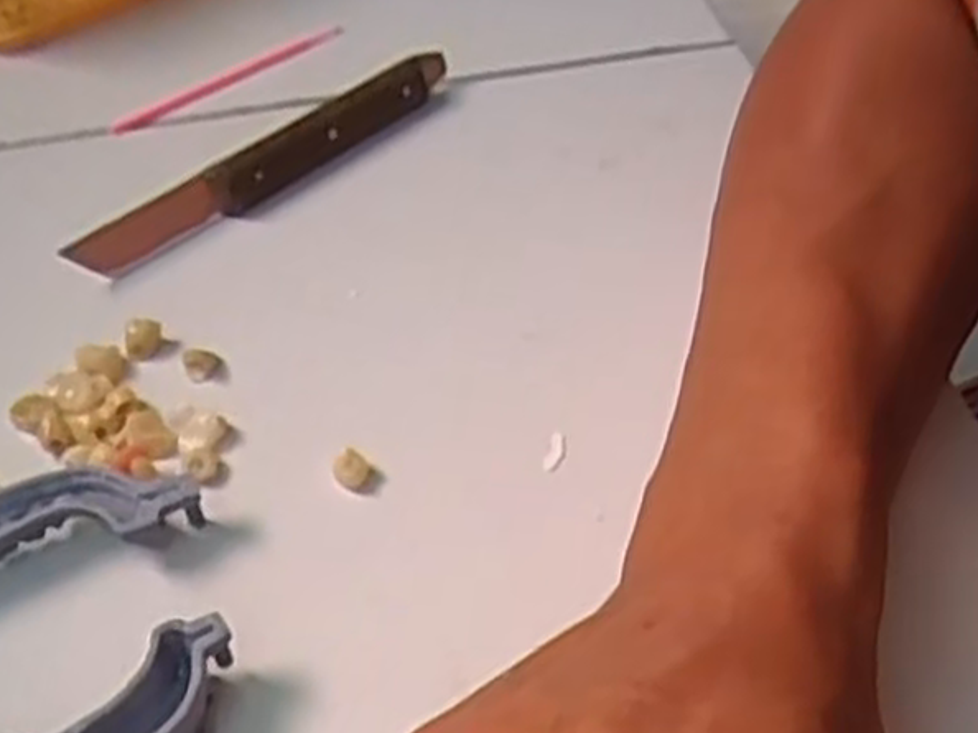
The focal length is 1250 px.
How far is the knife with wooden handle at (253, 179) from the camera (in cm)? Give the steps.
Edge pixels: (78, 268), (447, 64)
True size ≈ 14.2 cm
Size in the image = √((447 − 78)² + (268 − 64)²) = 422 px
Distance = focal length × true size / size in the image = 1250 × 14.2 / 422 = 42.1 cm
